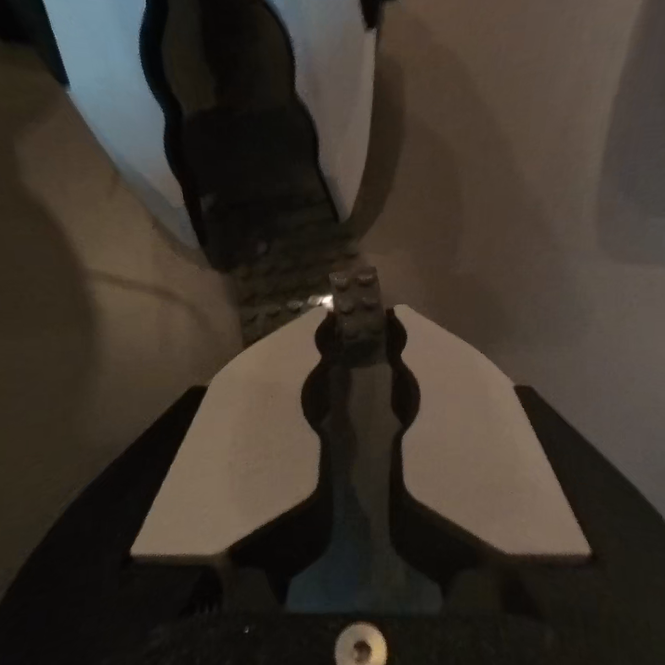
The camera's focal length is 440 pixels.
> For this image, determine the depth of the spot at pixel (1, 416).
164 mm.
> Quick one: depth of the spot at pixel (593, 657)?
47 mm.
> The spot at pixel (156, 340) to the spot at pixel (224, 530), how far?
113 mm.
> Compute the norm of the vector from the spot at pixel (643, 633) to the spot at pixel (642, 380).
118 mm.
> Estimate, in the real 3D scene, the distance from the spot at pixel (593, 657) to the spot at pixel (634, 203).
166 mm.
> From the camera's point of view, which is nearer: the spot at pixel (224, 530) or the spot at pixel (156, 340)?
The spot at pixel (224, 530).
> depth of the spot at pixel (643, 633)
51 mm.
